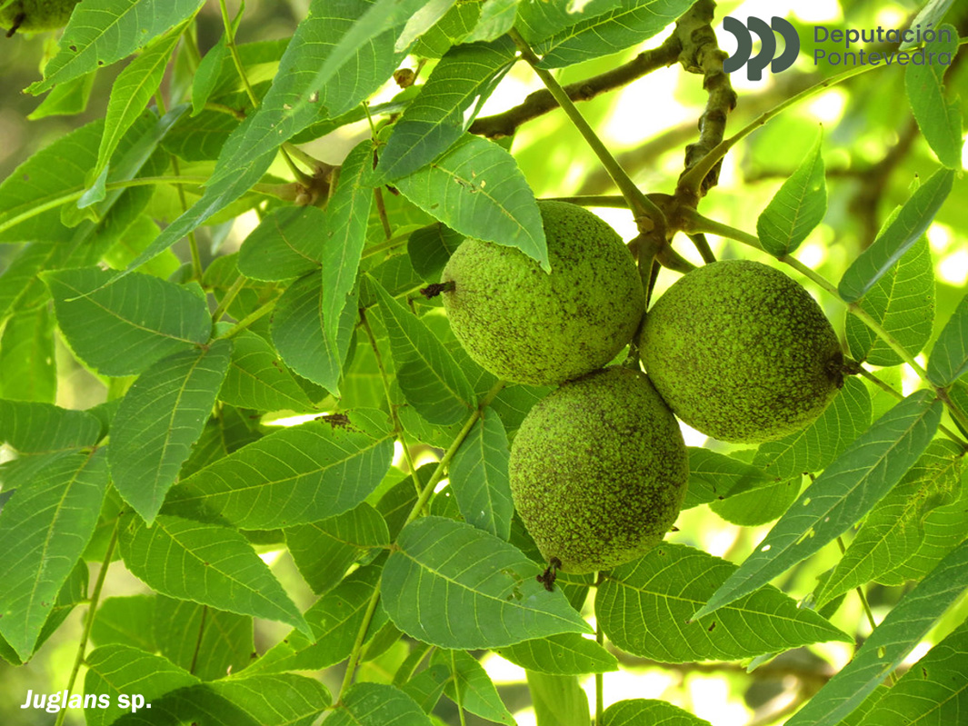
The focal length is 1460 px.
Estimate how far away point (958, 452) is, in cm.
35.3
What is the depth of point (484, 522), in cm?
35.3
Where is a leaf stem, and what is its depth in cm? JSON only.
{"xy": [593, 141], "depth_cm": 36.4}
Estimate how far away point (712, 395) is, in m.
0.347
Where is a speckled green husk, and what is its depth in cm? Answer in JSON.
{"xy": [598, 471], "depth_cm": 34.1}
